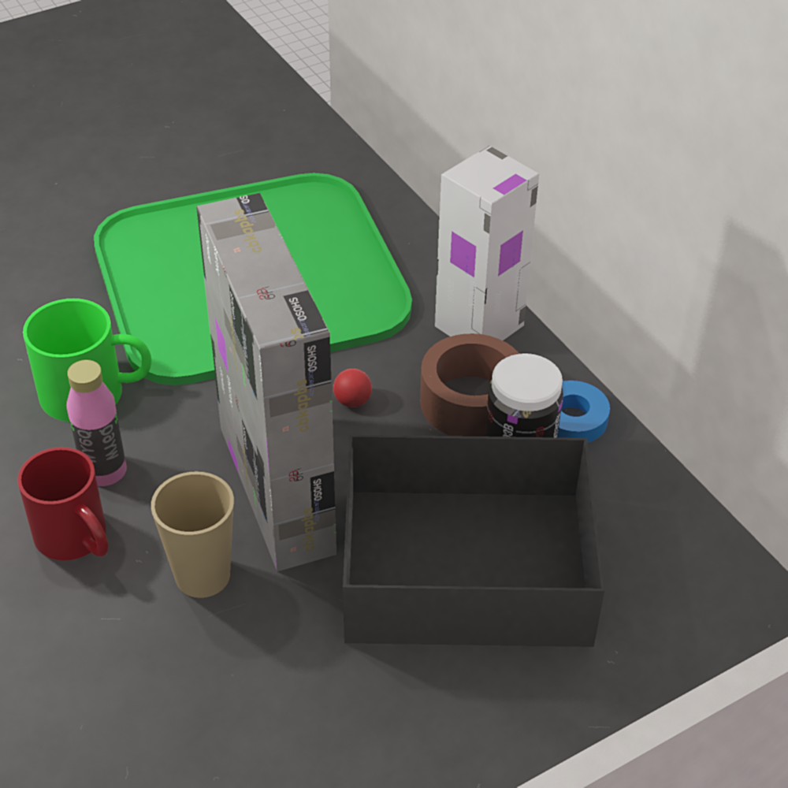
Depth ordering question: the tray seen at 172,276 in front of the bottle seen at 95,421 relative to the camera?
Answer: nope
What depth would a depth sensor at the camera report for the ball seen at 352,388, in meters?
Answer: approximately 1.44 metres
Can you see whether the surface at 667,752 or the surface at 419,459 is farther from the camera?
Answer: the surface at 419,459
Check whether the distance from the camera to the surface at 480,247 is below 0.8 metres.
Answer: nope
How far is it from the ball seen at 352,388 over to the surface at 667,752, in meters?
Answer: approximately 0.64 metres
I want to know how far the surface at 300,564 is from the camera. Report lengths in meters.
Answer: approximately 1.32 metres
